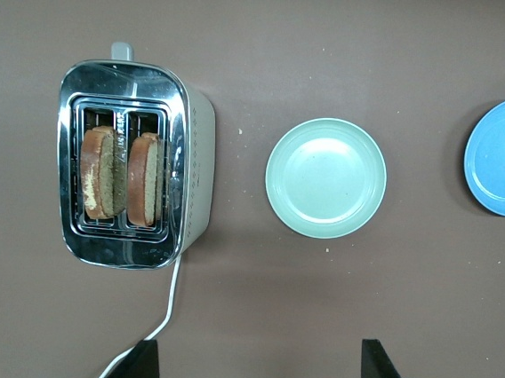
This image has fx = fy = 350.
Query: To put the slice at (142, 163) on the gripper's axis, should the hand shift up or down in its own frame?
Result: Up.
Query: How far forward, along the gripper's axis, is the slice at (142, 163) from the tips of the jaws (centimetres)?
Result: 21.4 centimetres.
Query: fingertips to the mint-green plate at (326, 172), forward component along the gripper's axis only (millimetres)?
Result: 426 millimetres.
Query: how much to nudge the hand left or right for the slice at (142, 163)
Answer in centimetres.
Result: Left 14.1 centimetres.
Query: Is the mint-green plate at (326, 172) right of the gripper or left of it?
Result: Right.
